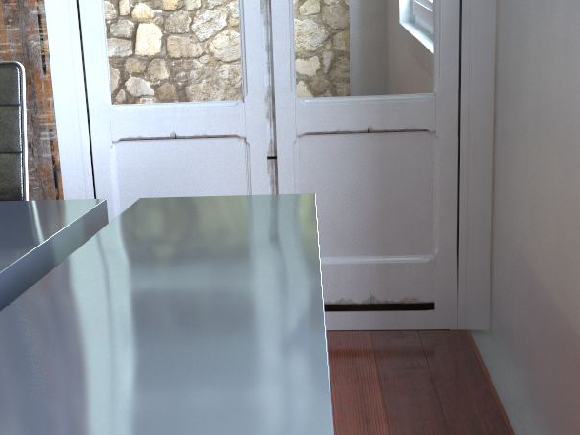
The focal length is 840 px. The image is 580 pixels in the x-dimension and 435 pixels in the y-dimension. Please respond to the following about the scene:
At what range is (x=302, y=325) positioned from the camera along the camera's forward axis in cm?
124

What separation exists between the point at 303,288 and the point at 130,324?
0.28 metres

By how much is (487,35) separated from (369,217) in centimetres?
63

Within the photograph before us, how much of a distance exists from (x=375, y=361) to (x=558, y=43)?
42.5 inches

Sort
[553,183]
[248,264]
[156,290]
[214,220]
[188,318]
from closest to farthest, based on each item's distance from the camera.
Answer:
[188,318] → [156,290] → [248,264] → [214,220] → [553,183]

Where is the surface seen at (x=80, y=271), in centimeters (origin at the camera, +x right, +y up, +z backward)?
(-36, -9, -144)

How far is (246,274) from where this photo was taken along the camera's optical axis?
1416 mm

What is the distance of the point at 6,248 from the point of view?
5.10 ft

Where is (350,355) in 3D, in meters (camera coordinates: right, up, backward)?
(0.17, -0.40, -2.53)

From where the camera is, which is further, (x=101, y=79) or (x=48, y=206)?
(x=101, y=79)

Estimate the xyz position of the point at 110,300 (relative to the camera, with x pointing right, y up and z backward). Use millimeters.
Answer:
(-282, -130, -1330)

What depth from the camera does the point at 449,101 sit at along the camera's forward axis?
95.7 inches

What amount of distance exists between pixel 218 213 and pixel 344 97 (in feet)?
2.82

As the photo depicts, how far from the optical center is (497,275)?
8.31 ft

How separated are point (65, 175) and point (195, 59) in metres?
0.54

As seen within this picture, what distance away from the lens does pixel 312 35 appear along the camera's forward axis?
93.9 inches

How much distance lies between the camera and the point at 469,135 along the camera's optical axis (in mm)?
2465

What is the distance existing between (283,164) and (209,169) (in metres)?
0.22

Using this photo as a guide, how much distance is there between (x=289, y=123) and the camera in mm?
2456

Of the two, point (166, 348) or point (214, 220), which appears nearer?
point (166, 348)

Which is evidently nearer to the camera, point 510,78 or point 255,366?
point 255,366

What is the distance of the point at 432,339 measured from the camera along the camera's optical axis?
8.56 ft

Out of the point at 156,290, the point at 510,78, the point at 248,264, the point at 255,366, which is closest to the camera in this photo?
the point at 255,366
